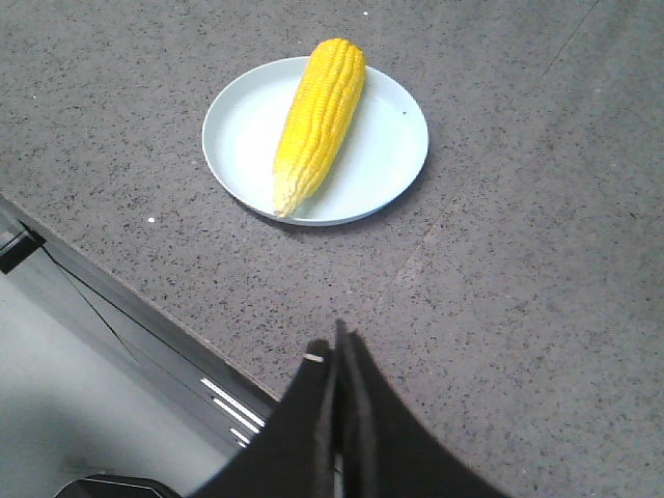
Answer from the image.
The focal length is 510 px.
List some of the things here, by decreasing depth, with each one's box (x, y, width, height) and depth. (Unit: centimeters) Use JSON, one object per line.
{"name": "white plate", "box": [202, 57, 226, 168], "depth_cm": 43.4}
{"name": "yellow corn cob", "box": [273, 38, 92, 179], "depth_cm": 40.0}

